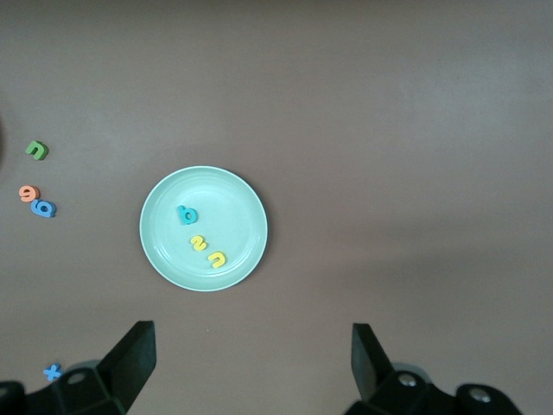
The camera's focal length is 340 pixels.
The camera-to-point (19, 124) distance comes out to twenty inches.
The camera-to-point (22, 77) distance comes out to twenty inches.
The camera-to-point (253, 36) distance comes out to twenty inches.
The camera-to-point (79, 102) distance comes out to twenty inches.
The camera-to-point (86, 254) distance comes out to twenty-one inches.
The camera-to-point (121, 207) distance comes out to twenty-one inches.
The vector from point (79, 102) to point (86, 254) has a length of ten inches.
